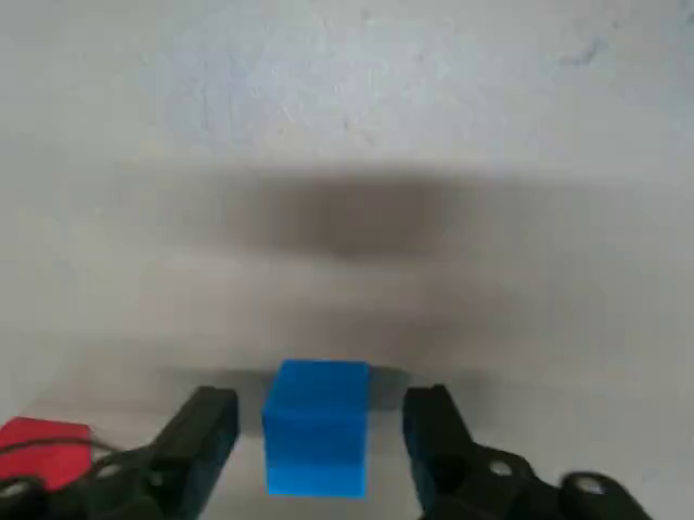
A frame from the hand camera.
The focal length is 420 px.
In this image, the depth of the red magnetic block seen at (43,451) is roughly 17.1 centimetres.
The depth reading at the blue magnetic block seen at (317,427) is 13.6 centimetres.
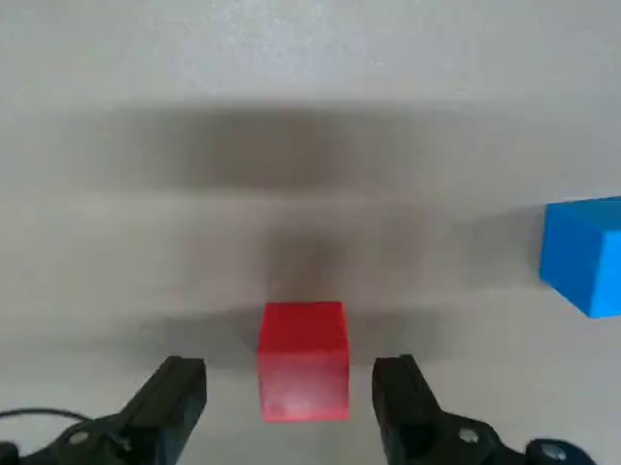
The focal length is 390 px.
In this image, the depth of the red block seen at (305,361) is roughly 14.5 centimetres.
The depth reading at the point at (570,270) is 15.2 centimetres.
